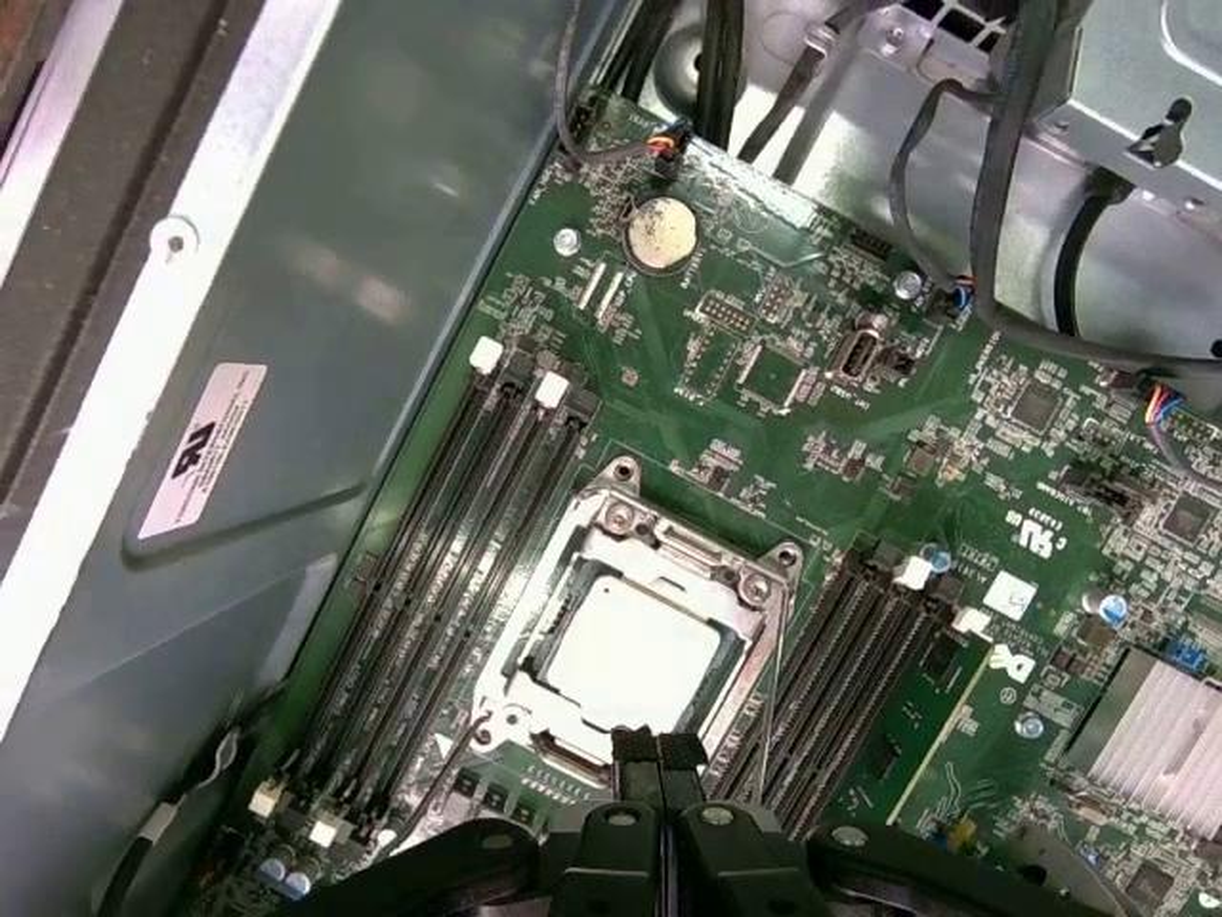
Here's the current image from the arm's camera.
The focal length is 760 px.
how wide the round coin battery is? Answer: 2.0cm
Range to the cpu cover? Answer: 22.4cm
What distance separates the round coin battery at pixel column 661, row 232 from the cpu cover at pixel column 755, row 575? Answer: 10.4cm
